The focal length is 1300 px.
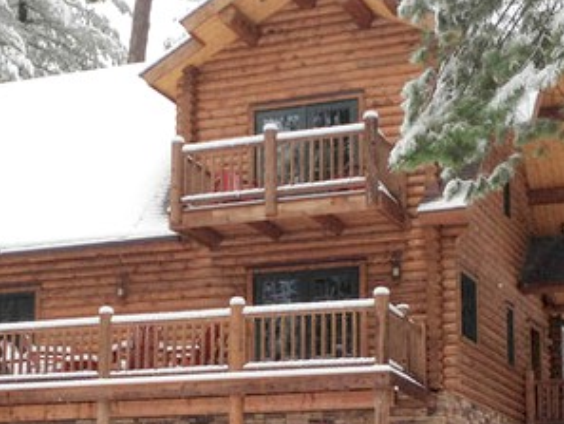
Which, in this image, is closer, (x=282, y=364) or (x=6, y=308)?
(x=282, y=364)

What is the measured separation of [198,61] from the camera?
71.4 ft

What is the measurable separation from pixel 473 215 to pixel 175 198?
15.9 ft

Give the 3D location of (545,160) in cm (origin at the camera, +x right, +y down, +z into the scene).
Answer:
(487, -93, 2466)

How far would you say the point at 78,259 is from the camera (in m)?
21.6

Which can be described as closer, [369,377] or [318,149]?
[369,377]

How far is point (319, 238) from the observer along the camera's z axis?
20.1m

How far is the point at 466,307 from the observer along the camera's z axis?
66.5 feet

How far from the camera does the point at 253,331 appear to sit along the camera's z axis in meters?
18.6

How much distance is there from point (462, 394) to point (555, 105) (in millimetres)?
6781

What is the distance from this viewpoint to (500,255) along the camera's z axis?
2289cm

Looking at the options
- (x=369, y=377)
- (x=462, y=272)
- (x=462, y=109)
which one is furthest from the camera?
(x=462, y=272)

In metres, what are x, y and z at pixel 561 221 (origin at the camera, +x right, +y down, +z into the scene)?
(5.60, 0.21, 26.76)

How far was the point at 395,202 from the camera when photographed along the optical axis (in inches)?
757

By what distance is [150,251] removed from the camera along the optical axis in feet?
69.0

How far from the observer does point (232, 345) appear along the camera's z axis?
57.8 ft

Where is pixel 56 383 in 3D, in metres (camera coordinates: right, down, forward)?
(-3.25, 2.46, 18.52)

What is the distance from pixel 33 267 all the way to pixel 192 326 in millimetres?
4681

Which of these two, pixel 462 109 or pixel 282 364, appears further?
pixel 282 364

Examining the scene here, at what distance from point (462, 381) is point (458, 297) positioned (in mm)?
1252

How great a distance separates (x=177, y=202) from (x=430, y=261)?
3.84 m

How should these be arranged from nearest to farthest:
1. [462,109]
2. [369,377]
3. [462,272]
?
[462,109]
[369,377]
[462,272]

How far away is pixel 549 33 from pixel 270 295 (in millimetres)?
9203
